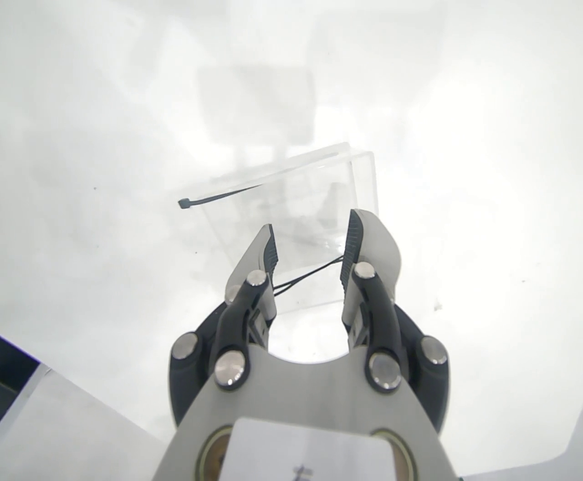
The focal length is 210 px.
point x=478, y=264 distance from lens: 0.181 m
point x=100, y=190 distance from lens: 0.142 m
point x=538, y=330 distance from lens: 0.219 m
point x=213, y=271 distance from lens: 0.173 m
point x=274, y=165 distance from lens: 0.139 m
